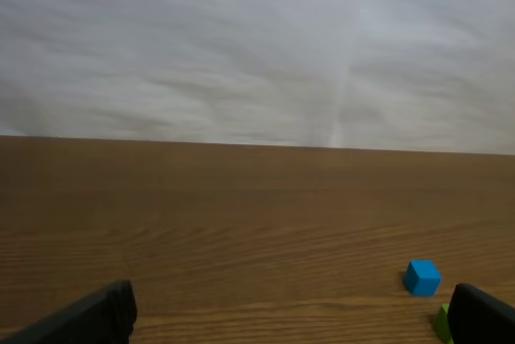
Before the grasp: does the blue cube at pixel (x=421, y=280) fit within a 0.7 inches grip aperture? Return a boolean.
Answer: false
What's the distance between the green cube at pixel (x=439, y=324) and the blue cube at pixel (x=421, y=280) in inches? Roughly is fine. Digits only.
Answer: 2
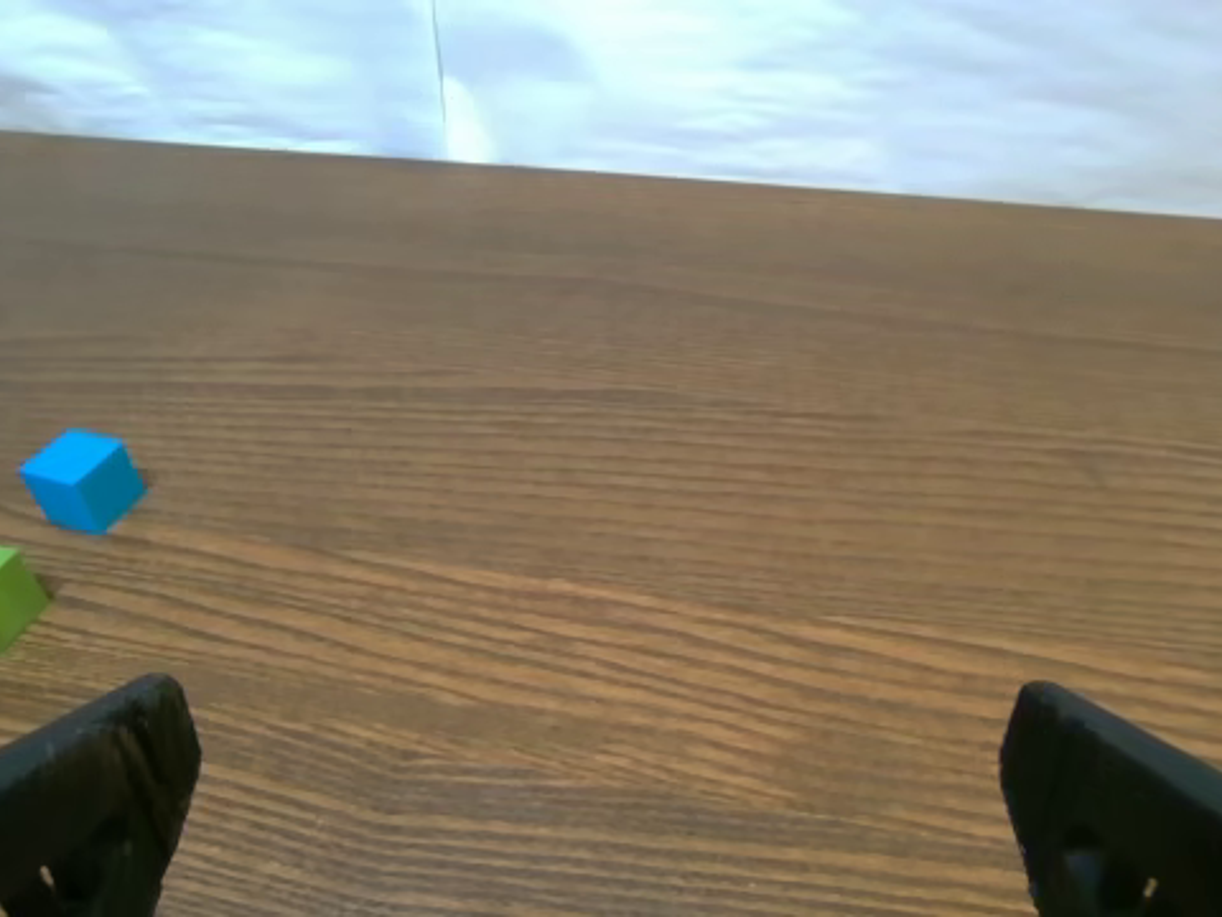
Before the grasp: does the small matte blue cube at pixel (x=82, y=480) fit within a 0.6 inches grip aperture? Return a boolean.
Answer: false
